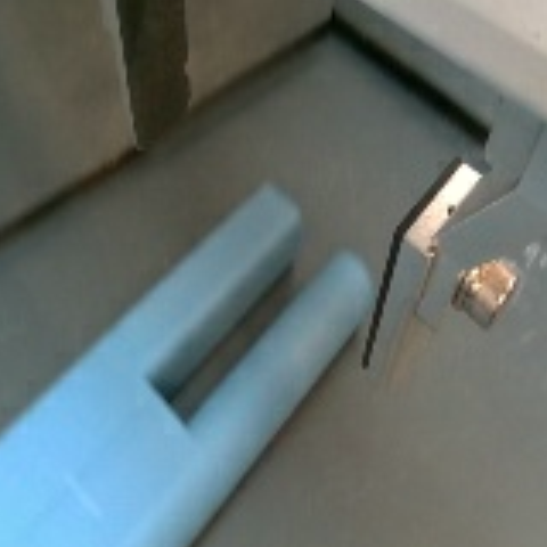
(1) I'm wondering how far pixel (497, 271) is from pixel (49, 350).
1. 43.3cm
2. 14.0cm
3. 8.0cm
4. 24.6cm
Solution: 2.
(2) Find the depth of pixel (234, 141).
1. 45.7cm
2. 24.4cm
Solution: 2.
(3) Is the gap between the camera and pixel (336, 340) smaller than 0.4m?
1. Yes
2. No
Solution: 1.
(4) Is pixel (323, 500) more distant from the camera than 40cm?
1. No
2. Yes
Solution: 1.
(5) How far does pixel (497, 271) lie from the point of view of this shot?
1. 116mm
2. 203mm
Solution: 1.
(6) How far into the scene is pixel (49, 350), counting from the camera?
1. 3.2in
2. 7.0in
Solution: 2.
